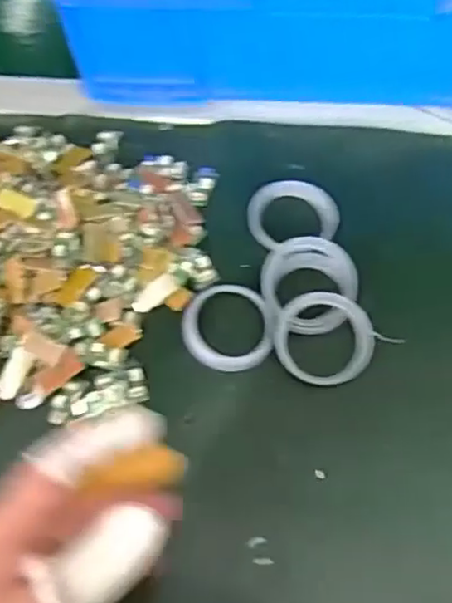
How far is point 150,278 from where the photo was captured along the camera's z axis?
451 millimetres

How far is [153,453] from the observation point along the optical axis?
12.01 inches

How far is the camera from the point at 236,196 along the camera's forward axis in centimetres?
48.5

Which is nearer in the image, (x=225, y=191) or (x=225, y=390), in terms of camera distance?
(x=225, y=390)

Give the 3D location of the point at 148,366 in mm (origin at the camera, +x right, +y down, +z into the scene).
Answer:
(-50, 42, 420)

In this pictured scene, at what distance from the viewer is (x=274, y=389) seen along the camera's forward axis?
1.343ft

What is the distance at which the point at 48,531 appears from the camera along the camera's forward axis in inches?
10.51

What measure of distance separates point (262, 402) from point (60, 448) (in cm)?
16.1

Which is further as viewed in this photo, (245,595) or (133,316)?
(133,316)

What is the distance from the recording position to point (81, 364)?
41.9 centimetres

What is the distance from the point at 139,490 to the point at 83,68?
36.1cm

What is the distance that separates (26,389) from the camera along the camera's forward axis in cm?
41.5

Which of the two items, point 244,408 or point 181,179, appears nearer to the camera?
point 244,408

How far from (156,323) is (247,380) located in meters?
0.074

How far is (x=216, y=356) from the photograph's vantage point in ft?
1.344

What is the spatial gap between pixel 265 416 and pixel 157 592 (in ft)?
0.394

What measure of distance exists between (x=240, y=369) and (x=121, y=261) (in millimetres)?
116

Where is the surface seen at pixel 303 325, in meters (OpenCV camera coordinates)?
(0.051, 0.016, 0.426)

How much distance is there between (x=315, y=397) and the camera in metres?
0.410

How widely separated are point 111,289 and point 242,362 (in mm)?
105

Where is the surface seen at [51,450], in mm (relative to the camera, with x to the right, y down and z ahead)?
(-75, 64, 276)

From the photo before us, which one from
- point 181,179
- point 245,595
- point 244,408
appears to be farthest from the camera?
point 181,179

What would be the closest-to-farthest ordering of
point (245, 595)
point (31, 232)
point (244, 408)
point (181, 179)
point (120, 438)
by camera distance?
point (120, 438)
point (245, 595)
point (244, 408)
point (31, 232)
point (181, 179)
